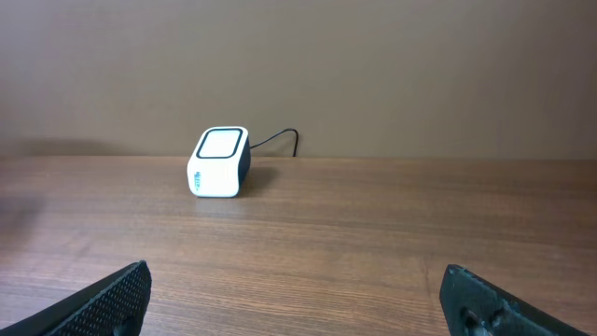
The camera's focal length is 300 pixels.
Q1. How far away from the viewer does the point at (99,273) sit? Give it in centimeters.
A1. 36.5 cm

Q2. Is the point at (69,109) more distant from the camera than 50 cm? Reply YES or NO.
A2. YES

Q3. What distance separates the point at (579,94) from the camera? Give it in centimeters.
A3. 50.0 cm

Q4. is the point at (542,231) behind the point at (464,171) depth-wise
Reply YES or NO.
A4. NO

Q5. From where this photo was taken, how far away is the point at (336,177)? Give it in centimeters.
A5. 54.7 cm

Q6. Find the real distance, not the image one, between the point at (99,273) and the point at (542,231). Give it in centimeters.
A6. 55.4 cm

